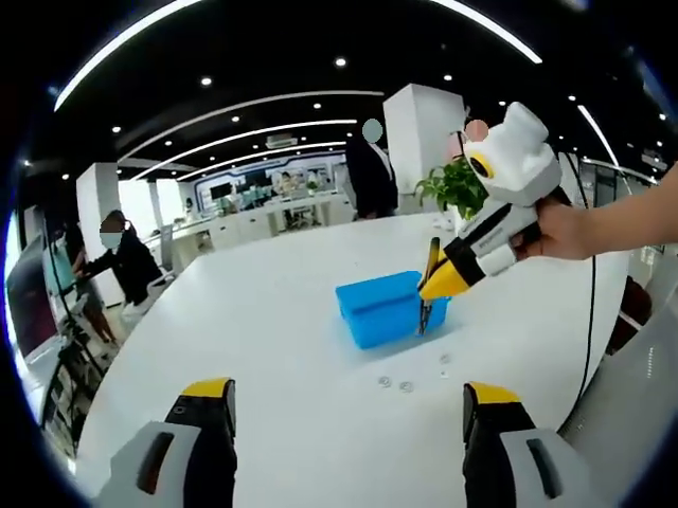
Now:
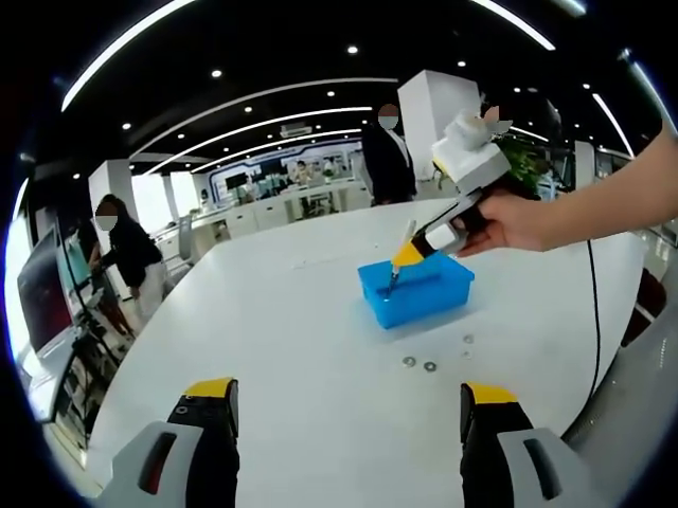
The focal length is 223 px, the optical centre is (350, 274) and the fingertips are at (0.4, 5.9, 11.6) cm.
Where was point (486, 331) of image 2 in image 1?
[465, 351]
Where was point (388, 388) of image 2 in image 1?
[364, 408]
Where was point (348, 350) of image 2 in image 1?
[325, 370]
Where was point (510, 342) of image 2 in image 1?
[488, 361]
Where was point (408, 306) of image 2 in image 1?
[384, 326]
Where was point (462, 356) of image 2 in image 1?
[439, 375]
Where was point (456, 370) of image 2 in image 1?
[432, 390]
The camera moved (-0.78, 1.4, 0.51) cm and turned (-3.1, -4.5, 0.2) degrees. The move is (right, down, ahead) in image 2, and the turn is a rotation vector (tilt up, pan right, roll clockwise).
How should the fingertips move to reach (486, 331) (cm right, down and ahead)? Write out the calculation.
In image 1: (465, 351)
Lens distortion: too large to triangulate
Depth ≈ 27.7 cm
Right of the camera ≈ 20.0 cm
Down from the camera ≈ 8.4 cm
From the fingertips = (right, down, depth) − fingertips = (20.0, 8.4, 27.7) − (0.4, 5.9, 11.6) = (19.6, 2.5, 16.1) cm
Between the fingers? no
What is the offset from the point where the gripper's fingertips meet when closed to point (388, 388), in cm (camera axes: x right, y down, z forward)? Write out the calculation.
In image 1: (364, 408)
Lens distortion: too large to triangulate
Depth ≈ 23.2 cm
Right of the camera ≈ 4.3 cm
Down from the camera ≈ 13.3 cm
From the fingertips = (right, down, depth) − fingertips = (4.3, 13.3, 23.2) − (0.4, 5.9, 11.6) = (3.9, 7.4, 11.6) cm
Between the fingers? no
